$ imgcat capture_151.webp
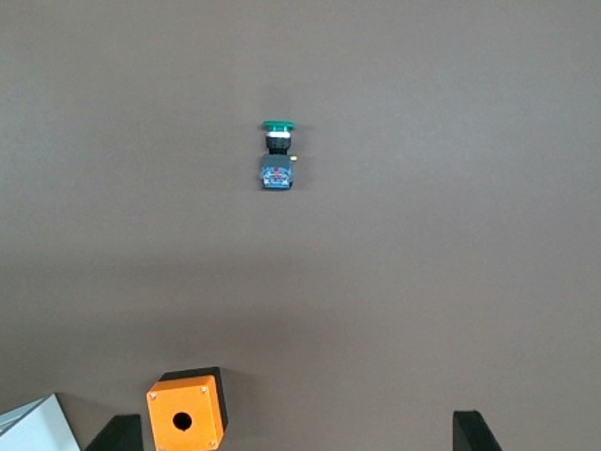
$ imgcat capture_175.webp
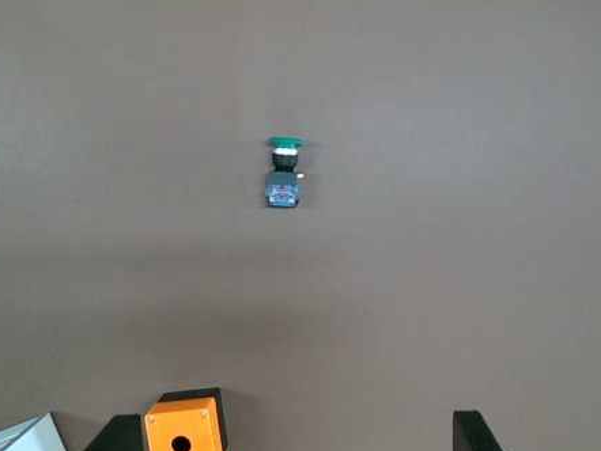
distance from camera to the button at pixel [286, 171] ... 0.597 metres.
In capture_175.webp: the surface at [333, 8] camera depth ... 0.596 metres.
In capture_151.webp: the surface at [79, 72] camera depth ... 0.642 metres.
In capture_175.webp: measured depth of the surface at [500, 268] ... 0.607 metres.
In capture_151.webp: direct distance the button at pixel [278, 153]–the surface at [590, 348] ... 0.452 metres.
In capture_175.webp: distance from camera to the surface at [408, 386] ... 0.626 metres.
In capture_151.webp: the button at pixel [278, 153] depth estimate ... 0.614 metres.
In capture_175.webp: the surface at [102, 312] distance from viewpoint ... 0.645 metres.
